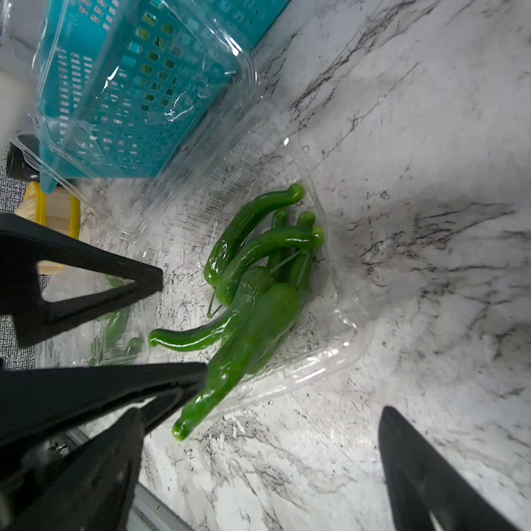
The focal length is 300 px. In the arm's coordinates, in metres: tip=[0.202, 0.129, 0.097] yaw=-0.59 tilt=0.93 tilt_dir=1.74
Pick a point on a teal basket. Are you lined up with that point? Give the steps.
Teal basket: pixel (137, 72)
Where the gripper would land if lowered vertically: (374, 380)
Error right in the image ≈ -0.130 m
Error up in the image ≈ 0.194 m
Image right, in the arm's axes = (cos(yaw), sin(yaw)) = (cos(-0.59), sin(-0.59)) = (0.831, -0.556)
Image up, in the arm's axes = (-sin(yaw), cos(yaw)) = (0.556, 0.831)
Move = error right × image right + error up × image up = -0.130 × (0.831, -0.556) + 0.194 × (0.556, 0.831) = (0.000, 0.233) m
New position = tip + move = (0.202, 0.129) + (0.000, 0.233) = (0.202, 0.362) m
Length of the move = √(0.000² + 0.233²) = 0.233 m
Lined up (within 0.02 m)? 0.233 ≥ 0.02, so no
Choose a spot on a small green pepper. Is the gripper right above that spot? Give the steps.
Small green pepper: pixel (270, 202)
Where the gripper would land if lowered vertically: (374, 380)
Error right in the image ≈ -0.055 m
Error up in the image ≈ 0.099 m
Image right, in the arm's axes = (cos(yaw), sin(yaw)) = (cos(-0.59), sin(-0.59)) = (0.831, -0.556)
Image up, in the arm's axes = (-sin(yaw), cos(yaw)) = (0.556, 0.831)
Move = error right × image right + error up × image up = -0.055 × (0.831, -0.556) + 0.099 × (0.556, 0.831) = (0.009, 0.113) m
New position = tip + move = (0.202, 0.129) + (0.009, 0.113) = (0.211, 0.242) m
Length of the move = √(0.009² + 0.113²) = 0.113 m
Lined up (within 0.02 m)? 0.113 ≥ 0.02, so no
